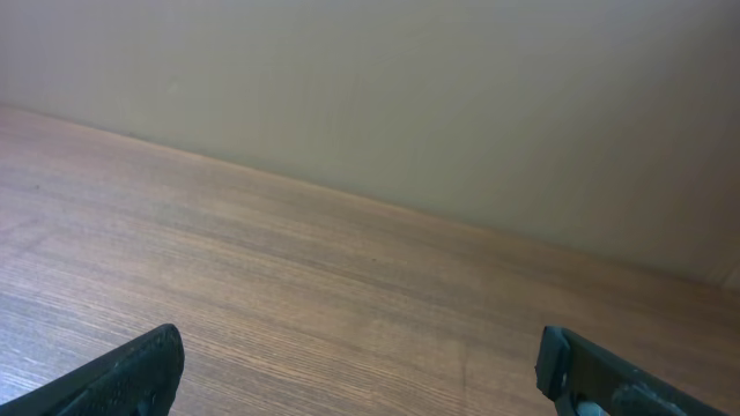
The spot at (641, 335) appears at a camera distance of 0.438 m.
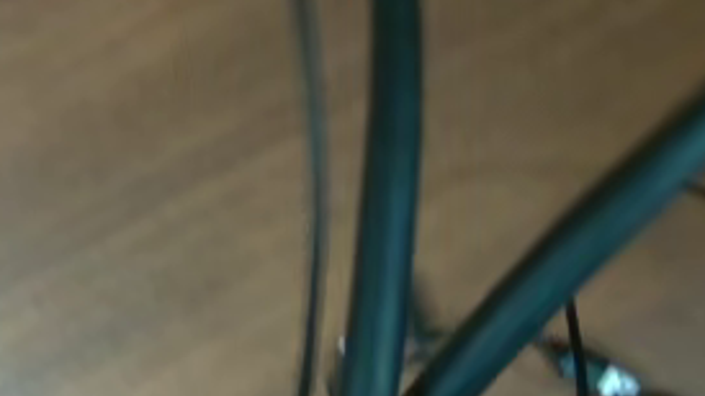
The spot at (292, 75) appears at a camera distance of 0.365 m.
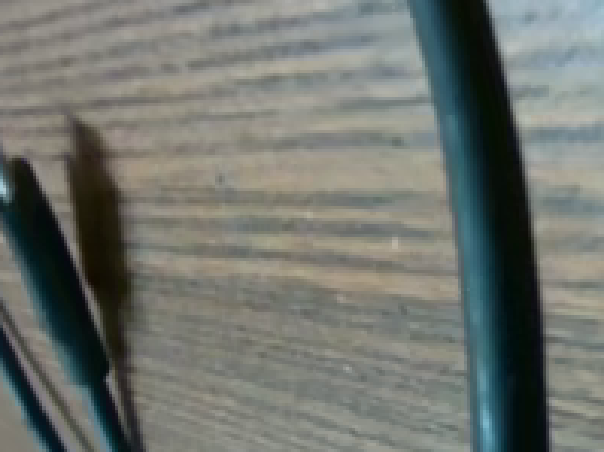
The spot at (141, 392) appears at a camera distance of 0.152 m.
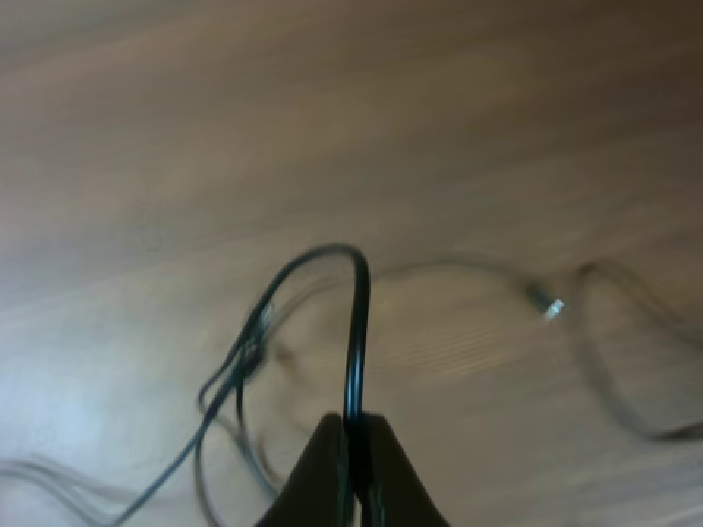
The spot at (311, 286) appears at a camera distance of 0.363 m.
